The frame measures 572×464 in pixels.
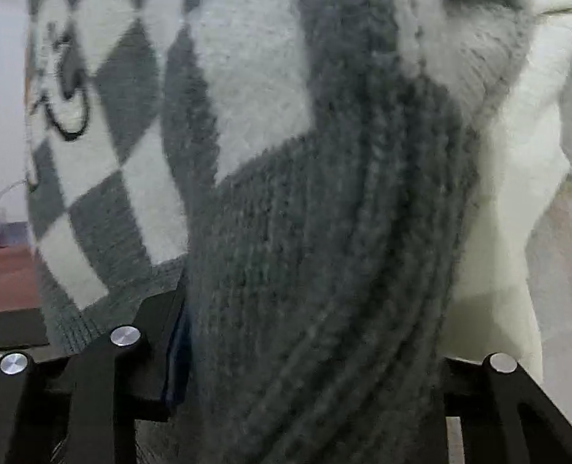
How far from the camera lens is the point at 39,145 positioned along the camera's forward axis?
14.7 centimetres

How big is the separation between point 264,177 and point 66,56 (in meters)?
0.116

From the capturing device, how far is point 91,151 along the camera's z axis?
0.123 m

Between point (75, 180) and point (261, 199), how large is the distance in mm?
102

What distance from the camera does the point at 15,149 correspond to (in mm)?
1454

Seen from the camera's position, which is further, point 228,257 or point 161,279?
point 161,279

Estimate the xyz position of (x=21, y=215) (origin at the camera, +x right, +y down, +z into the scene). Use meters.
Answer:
(-1.168, -0.031, 1.395)

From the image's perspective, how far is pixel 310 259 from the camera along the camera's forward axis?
0.217 feet

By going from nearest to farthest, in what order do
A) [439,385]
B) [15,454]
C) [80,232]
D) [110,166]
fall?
[15,454] < [439,385] < [110,166] < [80,232]

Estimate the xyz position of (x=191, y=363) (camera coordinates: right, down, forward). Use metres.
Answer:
(-0.022, 0.032, 0.087)

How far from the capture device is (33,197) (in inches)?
6.22

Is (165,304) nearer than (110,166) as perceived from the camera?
Yes

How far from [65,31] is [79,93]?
32 mm

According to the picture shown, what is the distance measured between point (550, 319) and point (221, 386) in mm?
167

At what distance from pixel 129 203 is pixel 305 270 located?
0.073m

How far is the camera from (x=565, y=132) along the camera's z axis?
0.134m

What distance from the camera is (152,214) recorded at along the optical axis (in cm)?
10.9

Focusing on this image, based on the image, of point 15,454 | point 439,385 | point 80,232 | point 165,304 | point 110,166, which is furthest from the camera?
point 80,232

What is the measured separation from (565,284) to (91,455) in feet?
0.639

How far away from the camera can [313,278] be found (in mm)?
66

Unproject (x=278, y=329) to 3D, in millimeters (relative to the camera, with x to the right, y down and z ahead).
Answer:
(-1, 18, 70)

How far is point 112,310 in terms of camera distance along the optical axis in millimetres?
131

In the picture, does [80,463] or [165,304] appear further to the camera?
[165,304]
